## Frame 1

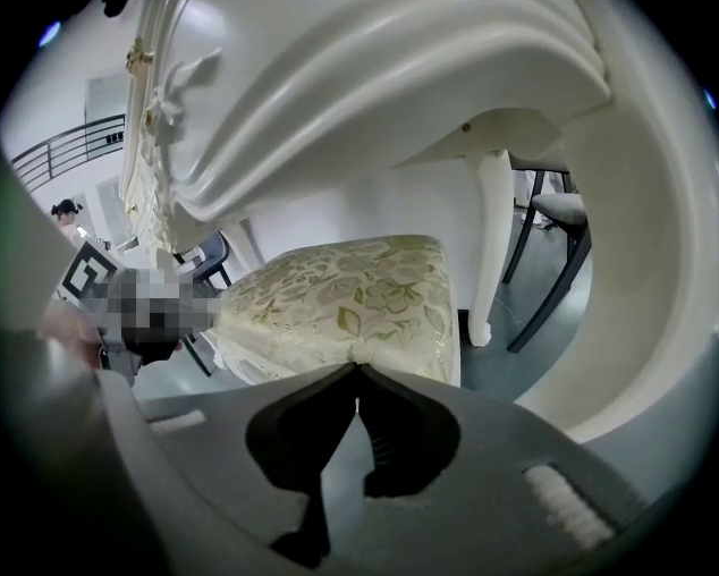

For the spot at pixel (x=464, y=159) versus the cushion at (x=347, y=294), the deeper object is the spot at pixel (x=464, y=159).
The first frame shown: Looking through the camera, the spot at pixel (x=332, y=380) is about 8 cm away.
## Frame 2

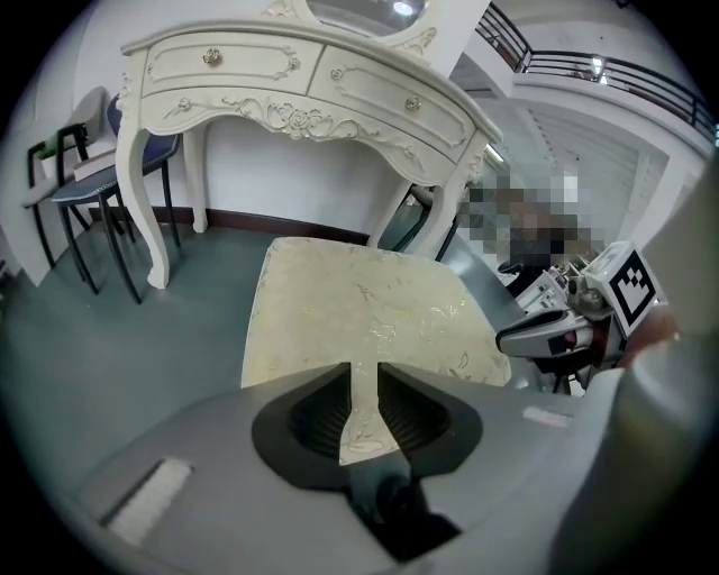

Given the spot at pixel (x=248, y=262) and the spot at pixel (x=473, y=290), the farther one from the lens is the spot at pixel (x=473, y=290).
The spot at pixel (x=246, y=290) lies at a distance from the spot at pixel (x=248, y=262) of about 16 cm.
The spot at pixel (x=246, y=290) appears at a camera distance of 59 cm.
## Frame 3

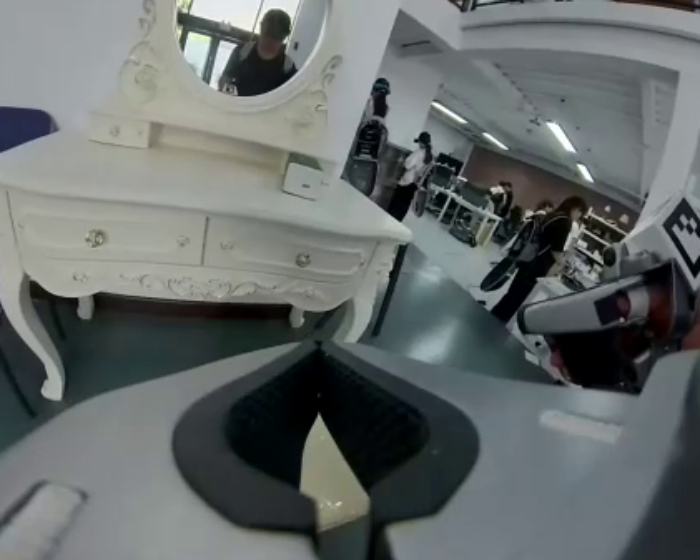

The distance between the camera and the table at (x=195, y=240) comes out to 42 cm.
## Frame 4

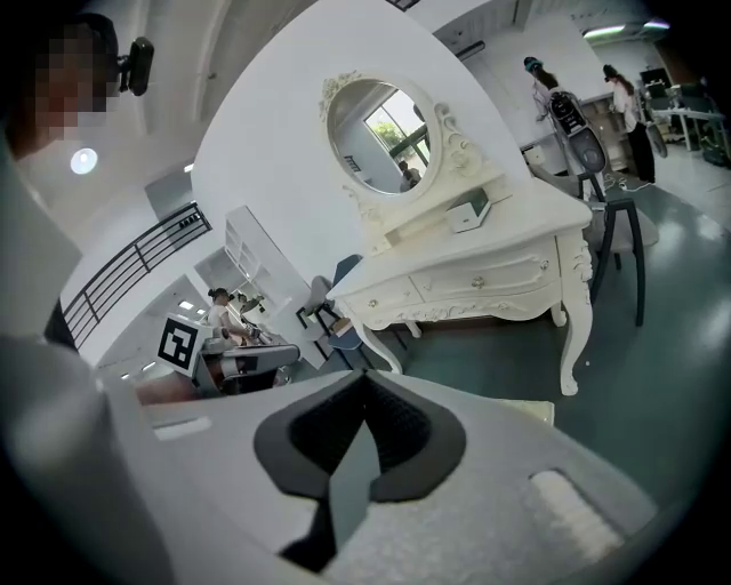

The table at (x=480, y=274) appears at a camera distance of 38 cm.
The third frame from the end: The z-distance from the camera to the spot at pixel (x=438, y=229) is 50 cm.
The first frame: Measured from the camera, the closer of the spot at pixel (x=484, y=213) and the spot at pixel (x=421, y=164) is the spot at pixel (x=484, y=213).
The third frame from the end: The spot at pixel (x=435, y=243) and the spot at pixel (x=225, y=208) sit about 97 cm from each other.
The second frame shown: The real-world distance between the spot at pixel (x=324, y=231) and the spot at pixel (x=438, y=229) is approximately 63 cm.
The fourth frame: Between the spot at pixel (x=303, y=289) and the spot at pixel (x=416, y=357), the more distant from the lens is the spot at pixel (x=303, y=289).
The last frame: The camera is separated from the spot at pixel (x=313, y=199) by 108 cm.
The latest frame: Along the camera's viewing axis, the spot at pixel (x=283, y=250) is 175 cm out.
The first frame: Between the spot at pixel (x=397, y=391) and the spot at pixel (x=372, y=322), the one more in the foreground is the spot at pixel (x=397, y=391).
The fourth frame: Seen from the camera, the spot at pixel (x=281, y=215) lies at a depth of 138 cm.
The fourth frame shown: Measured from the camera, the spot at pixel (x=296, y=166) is 96 cm away.
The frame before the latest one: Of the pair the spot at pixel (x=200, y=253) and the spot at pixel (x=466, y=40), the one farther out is the spot at pixel (x=466, y=40).
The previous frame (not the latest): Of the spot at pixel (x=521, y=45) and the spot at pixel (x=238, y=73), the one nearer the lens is the spot at pixel (x=238, y=73).
